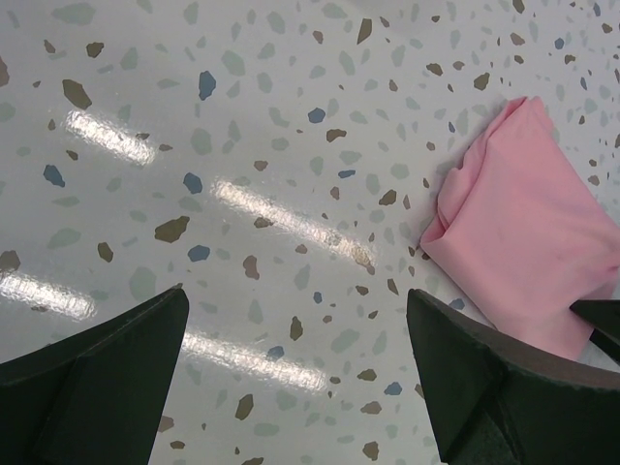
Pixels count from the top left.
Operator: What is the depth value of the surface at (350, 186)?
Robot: 32.3 cm
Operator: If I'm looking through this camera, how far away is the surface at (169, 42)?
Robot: 26.7 cm
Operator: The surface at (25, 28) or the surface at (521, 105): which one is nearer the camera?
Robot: The surface at (25, 28)
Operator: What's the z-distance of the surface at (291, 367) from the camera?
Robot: 30.5 cm
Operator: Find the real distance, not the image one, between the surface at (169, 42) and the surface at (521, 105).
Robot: 32.4 cm
